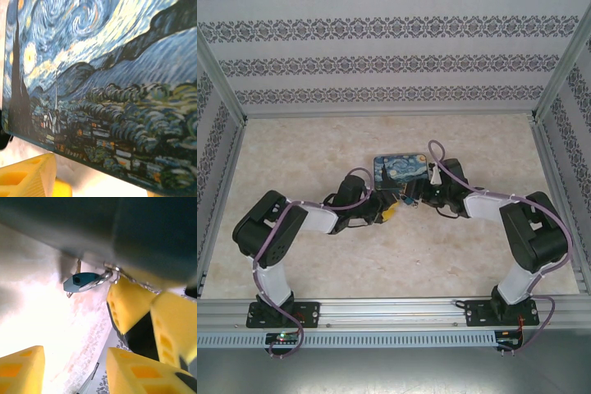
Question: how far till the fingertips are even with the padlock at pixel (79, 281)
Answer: Approximately 37 millimetres.

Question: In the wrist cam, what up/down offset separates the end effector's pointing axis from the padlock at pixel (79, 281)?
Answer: 30 millimetres up.

